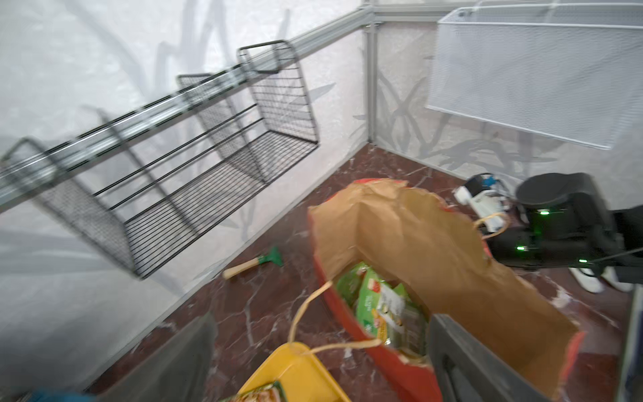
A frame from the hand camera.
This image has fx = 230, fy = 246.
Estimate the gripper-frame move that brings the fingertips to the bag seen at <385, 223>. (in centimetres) Right by 12.2 cm, down by 14.0 cm, forward by 29.5 cm
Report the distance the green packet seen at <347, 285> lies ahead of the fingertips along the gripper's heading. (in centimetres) 30.4 cm
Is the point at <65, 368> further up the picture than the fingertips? No
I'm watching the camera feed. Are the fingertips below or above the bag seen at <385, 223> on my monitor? Below
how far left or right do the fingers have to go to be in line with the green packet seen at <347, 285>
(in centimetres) Right by 6.0 cm
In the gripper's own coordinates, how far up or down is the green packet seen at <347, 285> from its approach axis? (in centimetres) Down by 29.7 cm
